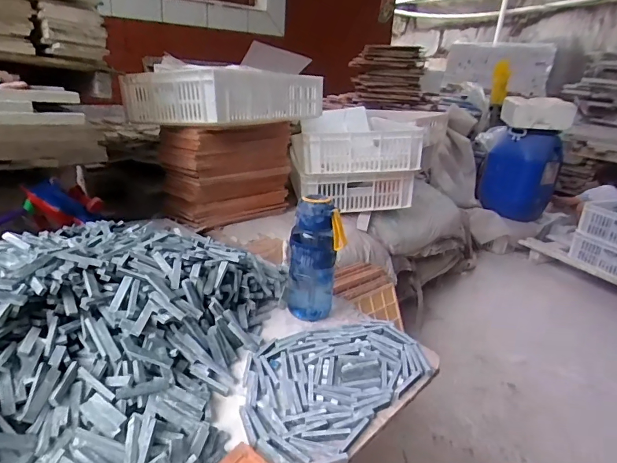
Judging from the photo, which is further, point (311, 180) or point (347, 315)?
point (311, 180)

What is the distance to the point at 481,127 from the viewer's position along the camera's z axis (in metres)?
2.615

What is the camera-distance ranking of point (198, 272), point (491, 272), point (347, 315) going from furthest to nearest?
point (491, 272) → point (347, 315) → point (198, 272)

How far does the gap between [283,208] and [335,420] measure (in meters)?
0.887

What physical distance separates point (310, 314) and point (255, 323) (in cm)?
9.9

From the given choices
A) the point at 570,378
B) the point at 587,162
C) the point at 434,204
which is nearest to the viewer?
the point at 570,378

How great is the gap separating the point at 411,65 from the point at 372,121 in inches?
22.46

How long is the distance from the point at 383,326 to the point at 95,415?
1.465 ft

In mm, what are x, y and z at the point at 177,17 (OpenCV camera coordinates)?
(-720, -1180, 2241)

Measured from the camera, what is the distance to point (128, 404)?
1.630 feet

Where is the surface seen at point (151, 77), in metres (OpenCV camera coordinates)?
(-0.404, -0.397, 1.049)

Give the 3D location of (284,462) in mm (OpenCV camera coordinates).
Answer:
(-27, 265, 467)

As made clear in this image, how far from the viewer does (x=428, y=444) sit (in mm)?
1009

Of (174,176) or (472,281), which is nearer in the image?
(174,176)

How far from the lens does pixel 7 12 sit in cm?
77.3

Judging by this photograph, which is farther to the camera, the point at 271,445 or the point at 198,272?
the point at 198,272

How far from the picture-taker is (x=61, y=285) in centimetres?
56.6

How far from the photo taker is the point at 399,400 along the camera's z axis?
569 millimetres

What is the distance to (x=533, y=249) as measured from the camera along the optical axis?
197.1 centimetres

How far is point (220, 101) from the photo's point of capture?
1.026 meters

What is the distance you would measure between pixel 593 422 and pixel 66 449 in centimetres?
125.3

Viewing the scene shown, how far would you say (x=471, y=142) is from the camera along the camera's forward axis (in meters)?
2.629

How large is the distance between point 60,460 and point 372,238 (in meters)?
1.076
